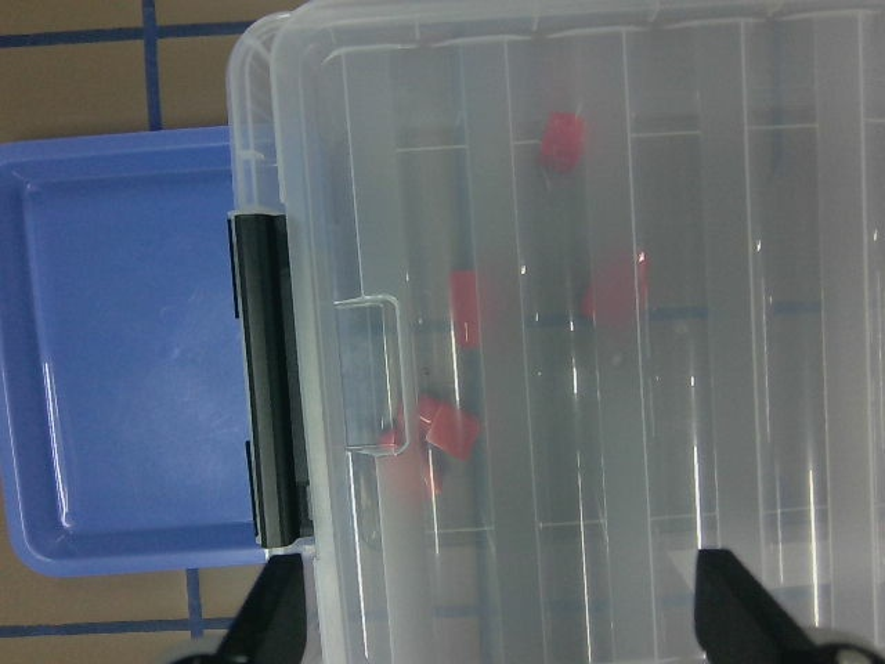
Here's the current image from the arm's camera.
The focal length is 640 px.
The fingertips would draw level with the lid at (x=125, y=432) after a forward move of 34.2 centimetres.
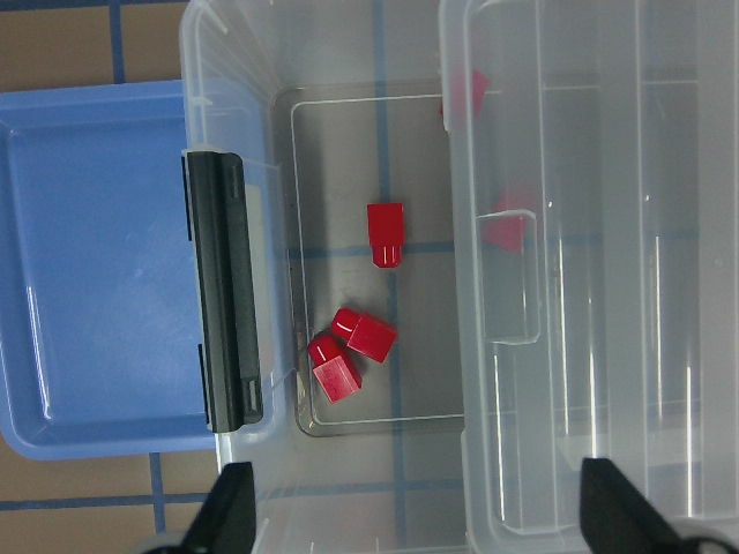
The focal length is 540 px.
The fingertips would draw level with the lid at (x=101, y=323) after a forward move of 34.2 centimetres.
